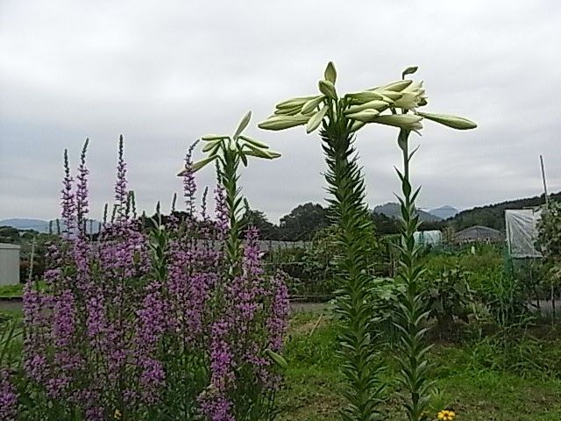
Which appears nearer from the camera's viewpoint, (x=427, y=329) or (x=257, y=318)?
(x=427, y=329)

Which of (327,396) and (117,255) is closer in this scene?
(117,255)

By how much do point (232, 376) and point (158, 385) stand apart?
0.78 ft

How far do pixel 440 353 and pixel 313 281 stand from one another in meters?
6.73

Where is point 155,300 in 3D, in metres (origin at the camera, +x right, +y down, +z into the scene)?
(-0.40, 0.29, 2.12)

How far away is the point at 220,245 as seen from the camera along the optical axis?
7.51 ft

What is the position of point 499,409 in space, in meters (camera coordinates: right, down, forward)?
(1.34, 1.22, 4.06)

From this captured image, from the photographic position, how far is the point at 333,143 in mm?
1453

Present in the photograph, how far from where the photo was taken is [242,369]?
2.14 meters

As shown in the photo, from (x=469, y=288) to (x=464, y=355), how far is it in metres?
1.13

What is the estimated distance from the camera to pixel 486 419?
3.82 meters

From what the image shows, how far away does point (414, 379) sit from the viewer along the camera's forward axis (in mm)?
1636

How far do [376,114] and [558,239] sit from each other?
545 centimetres

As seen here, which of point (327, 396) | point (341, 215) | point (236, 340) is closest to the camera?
point (341, 215)

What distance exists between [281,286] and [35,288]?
834mm

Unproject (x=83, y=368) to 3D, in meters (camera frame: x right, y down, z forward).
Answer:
(-0.62, 0.50, 2.08)

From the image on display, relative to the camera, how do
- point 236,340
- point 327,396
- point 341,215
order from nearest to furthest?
point 341,215
point 236,340
point 327,396

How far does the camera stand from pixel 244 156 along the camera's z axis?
214cm

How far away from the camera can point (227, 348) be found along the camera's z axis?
6.72 ft

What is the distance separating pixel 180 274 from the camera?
2170 millimetres

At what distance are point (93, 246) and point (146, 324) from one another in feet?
1.06

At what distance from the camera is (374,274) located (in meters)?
1.59

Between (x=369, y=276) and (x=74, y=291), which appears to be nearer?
(x=369, y=276)
